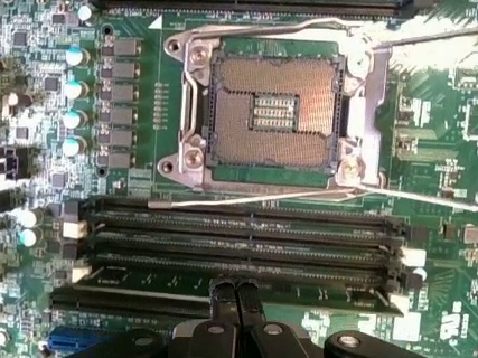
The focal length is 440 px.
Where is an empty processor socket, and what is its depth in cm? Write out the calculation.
Location: (274, 110)
Edges: (212, 109), (339, 114)
Span in the image = √((339 − 212)² + (114 − 109)²) = 127 px
Physical span ≈ 5.6 cm
Distance = focal length × physical span / span in the image = 440 × 5.6 / 127 = 19.4 cm
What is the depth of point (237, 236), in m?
0.20
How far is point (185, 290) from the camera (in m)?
0.18
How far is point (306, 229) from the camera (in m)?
0.20
